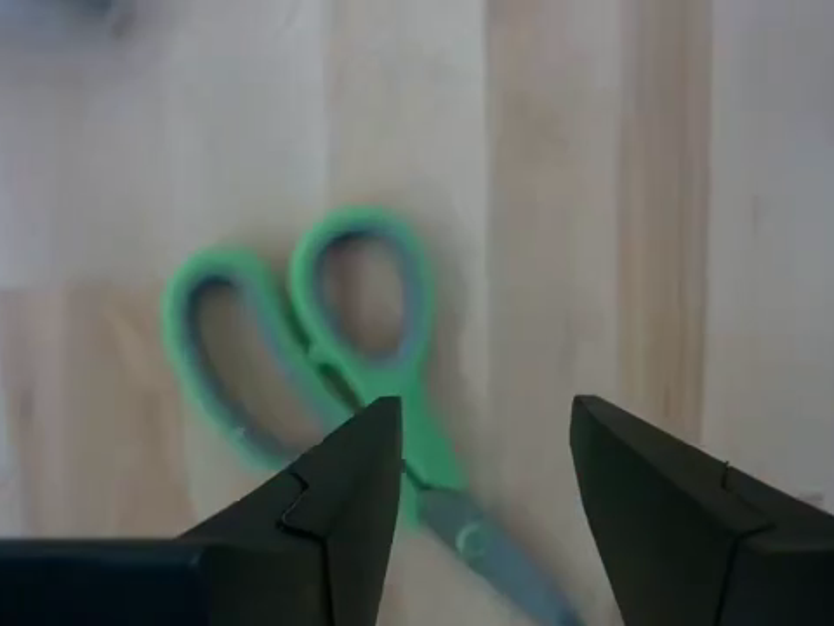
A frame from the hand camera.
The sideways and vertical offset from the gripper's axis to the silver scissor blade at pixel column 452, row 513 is 6 mm left and 60 mm down.
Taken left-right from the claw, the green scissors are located 49 mm left.
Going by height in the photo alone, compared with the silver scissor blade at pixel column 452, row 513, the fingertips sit higher.
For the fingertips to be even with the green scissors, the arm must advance 51 mm.
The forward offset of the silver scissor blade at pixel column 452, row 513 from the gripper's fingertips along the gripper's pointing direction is 46 mm.
